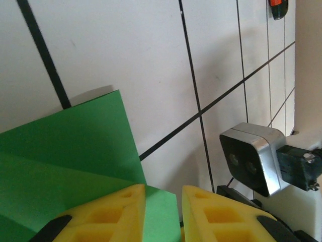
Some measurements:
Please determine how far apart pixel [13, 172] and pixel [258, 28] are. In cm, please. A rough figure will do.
I get 29 centimetres.
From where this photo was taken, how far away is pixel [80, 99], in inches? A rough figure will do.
I'd say 4 inches.
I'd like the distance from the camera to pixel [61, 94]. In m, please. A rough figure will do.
Looks like 0.09 metres.
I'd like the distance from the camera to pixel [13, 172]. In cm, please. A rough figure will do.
Maybe 6 centimetres.
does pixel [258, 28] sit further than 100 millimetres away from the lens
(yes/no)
Yes.
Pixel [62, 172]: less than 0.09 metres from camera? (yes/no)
Yes.
